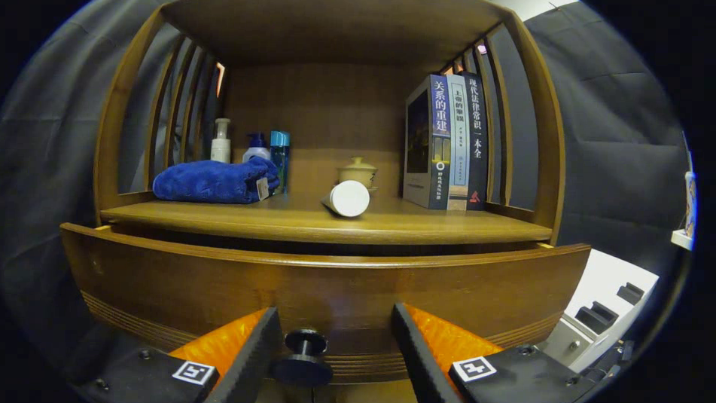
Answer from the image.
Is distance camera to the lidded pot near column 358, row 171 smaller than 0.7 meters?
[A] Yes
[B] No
A
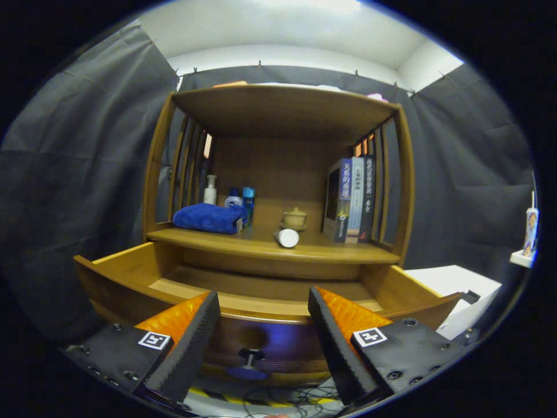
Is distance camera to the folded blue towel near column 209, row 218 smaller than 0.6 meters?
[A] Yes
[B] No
A
